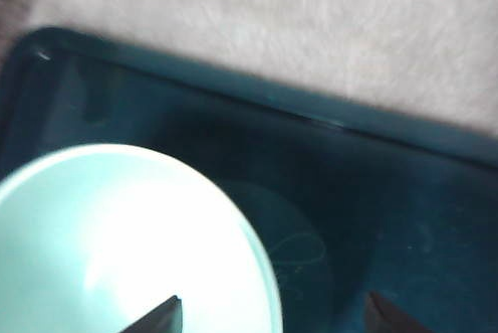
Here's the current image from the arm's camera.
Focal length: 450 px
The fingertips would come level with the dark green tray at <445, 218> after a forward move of 2 inches.
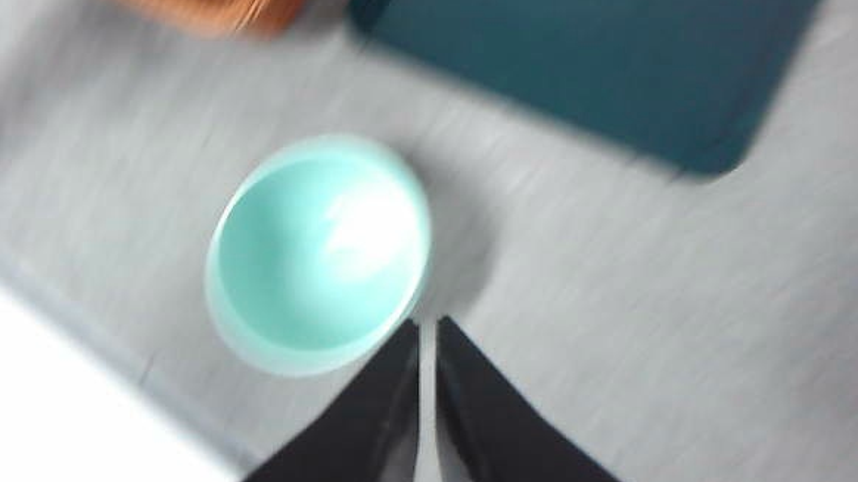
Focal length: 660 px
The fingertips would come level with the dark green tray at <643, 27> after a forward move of 12 inches.
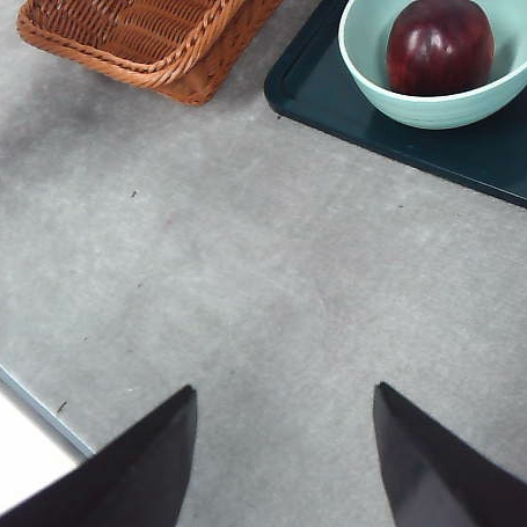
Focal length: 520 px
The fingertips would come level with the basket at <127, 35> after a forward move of 15 inches.
